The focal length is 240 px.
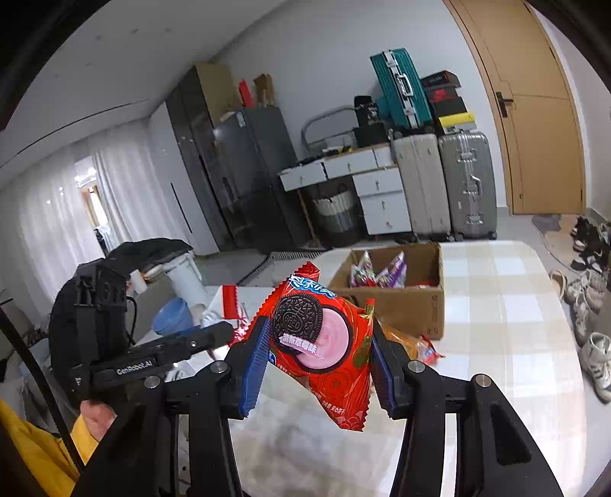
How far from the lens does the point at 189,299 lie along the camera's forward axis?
107.1 cm

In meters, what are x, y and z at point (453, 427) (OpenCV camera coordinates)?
(0.189, 0.223, 0.222)

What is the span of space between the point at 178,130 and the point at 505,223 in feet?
13.590

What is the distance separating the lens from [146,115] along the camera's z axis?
8.677 feet

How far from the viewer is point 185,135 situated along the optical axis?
8.344 feet

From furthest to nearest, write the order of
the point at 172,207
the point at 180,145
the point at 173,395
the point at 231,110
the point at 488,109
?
the point at 172,207, the point at 180,145, the point at 231,110, the point at 488,109, the point at 173,395

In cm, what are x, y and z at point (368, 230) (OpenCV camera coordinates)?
(47.6, -30.9, 206.1)

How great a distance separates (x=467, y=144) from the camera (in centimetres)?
123.0

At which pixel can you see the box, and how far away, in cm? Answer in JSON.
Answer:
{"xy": [400, 297], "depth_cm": 36.4}

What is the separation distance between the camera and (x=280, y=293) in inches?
4.87

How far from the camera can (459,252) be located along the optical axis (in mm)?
589

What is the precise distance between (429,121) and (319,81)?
4.328 feet

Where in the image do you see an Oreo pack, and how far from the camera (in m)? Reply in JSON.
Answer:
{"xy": [324, 344], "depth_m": 0.105}

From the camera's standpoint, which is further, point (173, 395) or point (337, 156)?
point (337, 156)

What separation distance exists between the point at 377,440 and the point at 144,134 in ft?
15.448

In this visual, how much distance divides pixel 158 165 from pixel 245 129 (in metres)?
2.226

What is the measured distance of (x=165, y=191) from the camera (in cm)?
325.5

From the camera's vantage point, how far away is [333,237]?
2.263 metres

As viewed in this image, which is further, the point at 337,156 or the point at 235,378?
the point at 337,156
